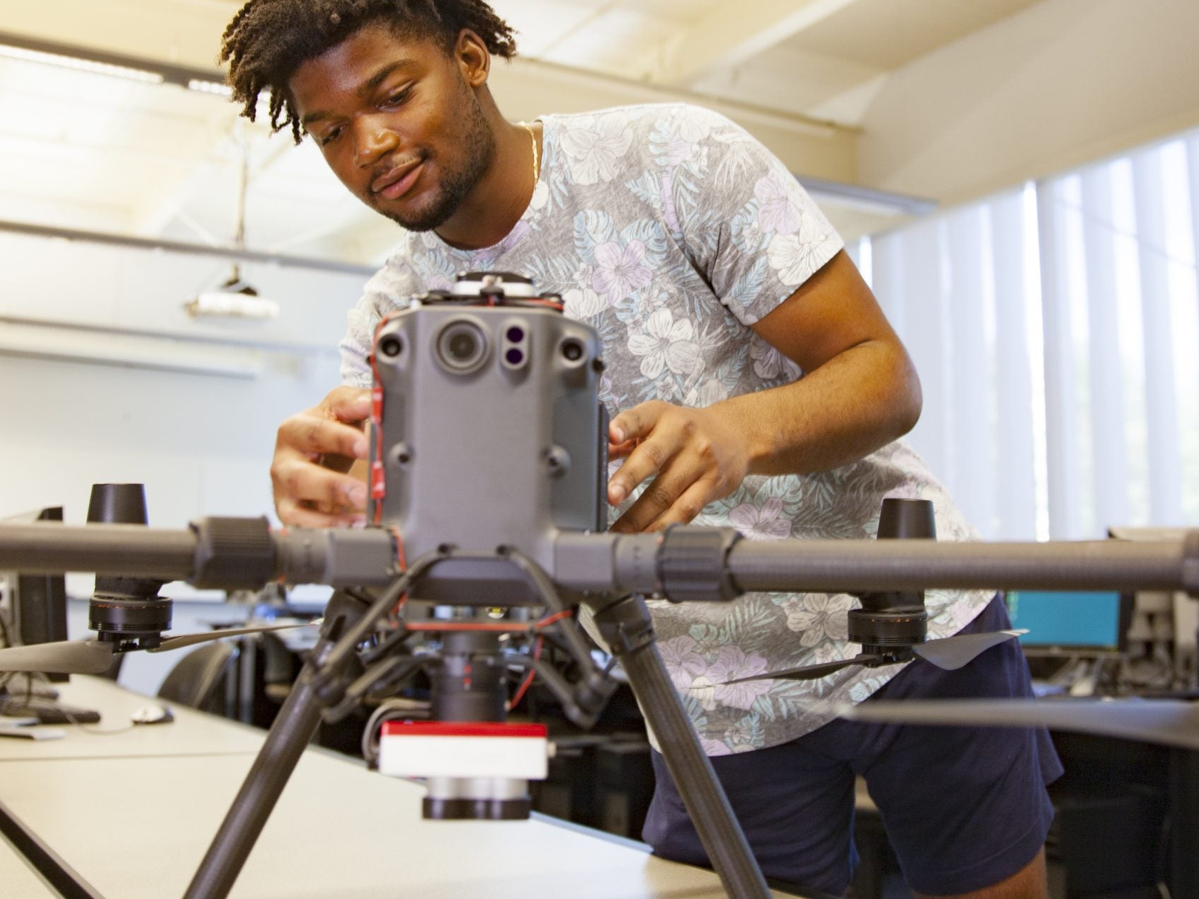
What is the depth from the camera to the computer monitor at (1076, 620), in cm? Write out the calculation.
Edges: (1009, 616), (1129, 618)
Physical size across the view ≈ 35.1 cm
Size in pixels = √((1129 - 1009)² + (618 - 616)²) = 120 px
Focal length ≈ 1330 px
Distance from the camera = focal length · physical size / size in pixels = 1330 · 35.1 / 120 = 389.0 cm
